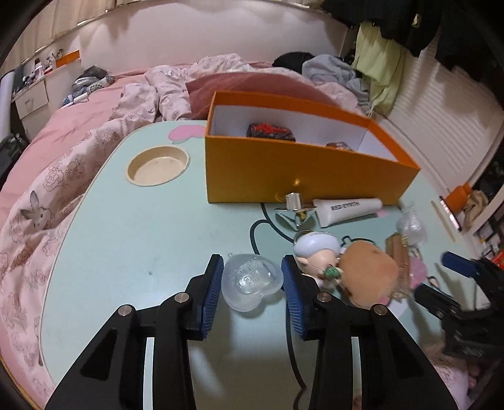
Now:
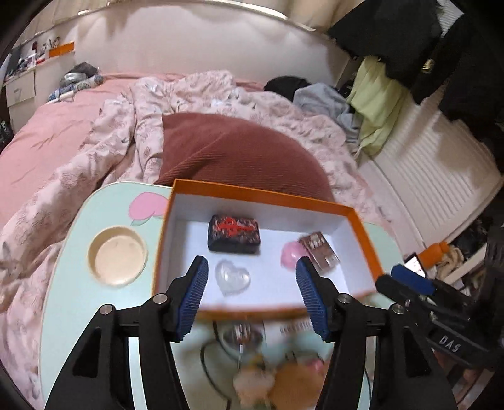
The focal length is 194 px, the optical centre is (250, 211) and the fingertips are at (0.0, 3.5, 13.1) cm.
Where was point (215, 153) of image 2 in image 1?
[242, 89]
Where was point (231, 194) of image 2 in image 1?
[266, 103]
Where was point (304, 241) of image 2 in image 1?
[332, 145]
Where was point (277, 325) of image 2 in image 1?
[328, 204]
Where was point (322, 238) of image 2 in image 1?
[350, 145]
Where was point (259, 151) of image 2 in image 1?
[280, 86]
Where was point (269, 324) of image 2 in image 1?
[319, 203]
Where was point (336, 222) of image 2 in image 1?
[360, 134]
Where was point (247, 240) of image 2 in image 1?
[283, 137]
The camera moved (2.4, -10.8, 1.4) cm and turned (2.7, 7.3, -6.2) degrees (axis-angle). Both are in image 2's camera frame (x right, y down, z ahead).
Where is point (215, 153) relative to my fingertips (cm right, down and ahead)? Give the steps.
Same point in image 1: (242, 89)
Lens distortion: too large to triangulate
Estimated depth ≈ 27.1 cm
Right of the camera ≈ -5.1 cm
Down from the camera ≈ -8.4 cm
Offset = (right, down, depth) − fingertips = (-5.1, -8.4, 27.1) − (0.0, 3.5, 13.1) = (-5.1, -11.9, 14.0) cm
Between the fingers? no
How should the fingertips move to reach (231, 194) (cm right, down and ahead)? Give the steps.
Same point in image 1: (266, 103)
Lens distortion: too large to triangulate
Estimated depth ≈ 21.2 cm
Right of the camera = (x − centre x) × depth / focal length = (231 − 250) × 21.2 / 194 = -2.1 cm
Down from the camera = (y − centre y) × depth / focal length = (194 − 211) × 21.2 / 194 = -1.9 cm
Offset = (right, down, depth) − fingertips = (-2.1, -1.9, 21.2) − (0.0, 3.5, 13.1) = (-2.1, -5.4, 8.1) cm
Between the fingers? no
